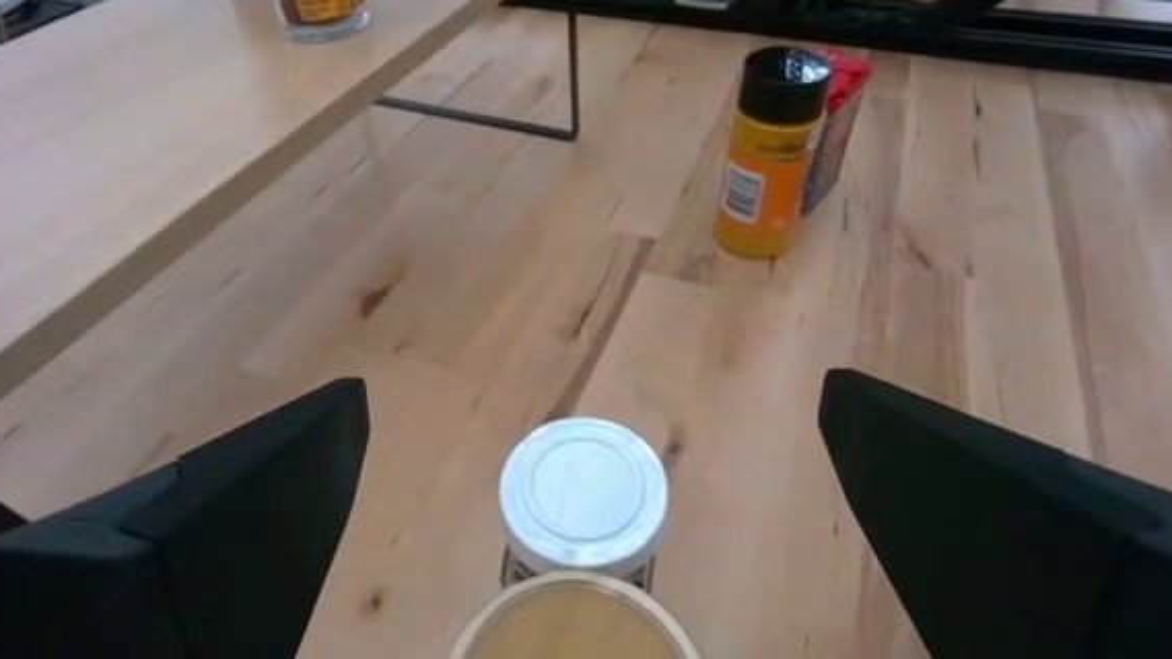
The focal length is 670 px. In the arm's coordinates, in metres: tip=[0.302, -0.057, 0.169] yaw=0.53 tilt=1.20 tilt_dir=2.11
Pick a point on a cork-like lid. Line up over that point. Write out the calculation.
Cork-like lid: at (575, 614)
Spot straight below the gripper: (583, 589)
Gap right in the image ≈ -0.003 m
Gap up in the image ≈ -0.004 m
Image right, in the arm's axes = (cos(yaw), sin(yaw)) = (cos(0.53), sin(0.53)) = (0.863, 0.506)
Image up, in the arm's axes = (-sin(yaw), cos(yaw)) = (-0.506, 0.863)
Move = gap right × image right + gap up × image up = -0.003 × (0.863, 0.506) + (-0.004) × (-0.506, 0.863) = (-0.001, -0.005) m
Goal = tip + move = (0.302, -0.057) + (-0.001, -0.005) = (0.301, -0.062) m
Distance to move = √((-0.001)² + (-0.005)²) = 0.005 m
Already lined up (within 0.02 m)? 0.005 < 0.02, so yes
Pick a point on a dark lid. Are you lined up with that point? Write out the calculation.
Dark lid: at (785, 73)
Spot straight below the gripper: (583, 589)
Gap right in the image ≈ 0.111 m
Gap up in the image ≈ 0.253 m
Image right, in the arm's axes = (cos(yaw), sin(yaw)) = (cos(0.53), sin(0.53)) = (0.863, 0.506)
Image up, in the arm's axes = (-sin(yaw), cos(yaw)) = (-0.506, 0.863)
Move = gap right × image right + gap up × image up = 0.111 × (0.863, 0.506) + 0.253 × (-0.506, 0.863) = (-0.032, 0.275) m
Goal = tip + move = (0.302, -0.057) + (-0.032, 0.275) = (0.270, 0.218) m
Distance to move = √((-0.032)² + 0.275²) = 0.277 m
Lined up (within 0.02 m)? 0.277 ≥ 0.02, so no
